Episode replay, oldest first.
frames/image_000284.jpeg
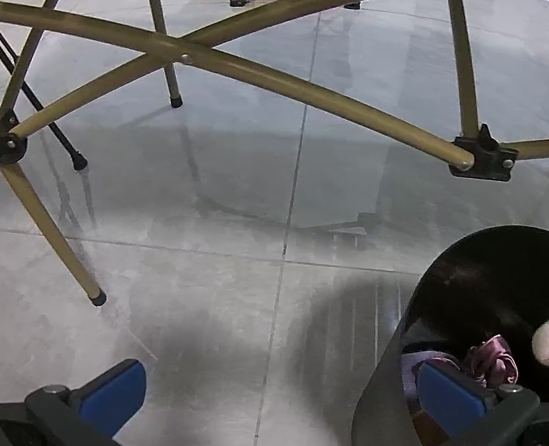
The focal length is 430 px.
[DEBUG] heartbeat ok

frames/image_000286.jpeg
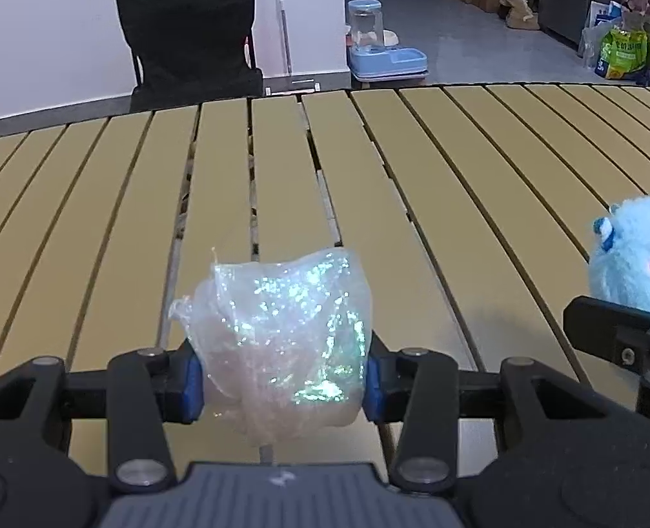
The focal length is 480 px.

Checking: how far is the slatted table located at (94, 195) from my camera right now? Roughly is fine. That's 16 in.
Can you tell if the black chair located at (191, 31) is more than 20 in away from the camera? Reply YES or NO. YES
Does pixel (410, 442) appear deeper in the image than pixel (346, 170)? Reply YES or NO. NO
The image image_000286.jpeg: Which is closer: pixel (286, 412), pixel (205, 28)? Looks like pixel (286, 412).
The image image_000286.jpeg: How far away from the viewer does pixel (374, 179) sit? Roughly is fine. Somewhere near 16 in.
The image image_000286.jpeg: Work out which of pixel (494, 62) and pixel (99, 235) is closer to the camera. Pixel (99, 235) is the nearer one.
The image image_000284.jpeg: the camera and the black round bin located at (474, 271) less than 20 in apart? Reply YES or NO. YES
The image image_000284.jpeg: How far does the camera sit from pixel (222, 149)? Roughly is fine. It's 28 in away.
